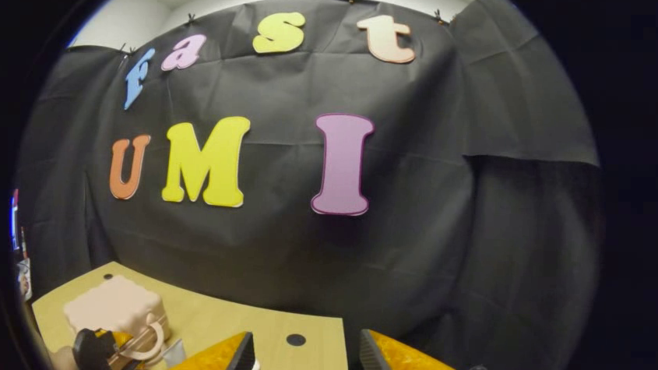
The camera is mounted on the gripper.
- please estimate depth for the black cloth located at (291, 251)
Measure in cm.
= 70.5
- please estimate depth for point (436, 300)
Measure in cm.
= 68.2
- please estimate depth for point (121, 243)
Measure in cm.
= 77.4
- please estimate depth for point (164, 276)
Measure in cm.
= 74.6
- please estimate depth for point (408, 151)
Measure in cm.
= 72.3
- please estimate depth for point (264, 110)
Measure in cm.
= 74.0
